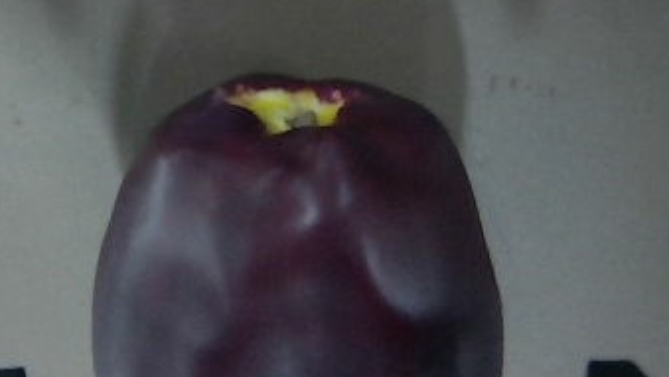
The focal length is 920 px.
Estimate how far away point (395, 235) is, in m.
0.149
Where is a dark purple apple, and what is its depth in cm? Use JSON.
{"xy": [297, 301], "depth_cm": 14.7}
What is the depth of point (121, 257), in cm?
16.3
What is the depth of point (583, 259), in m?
0.211
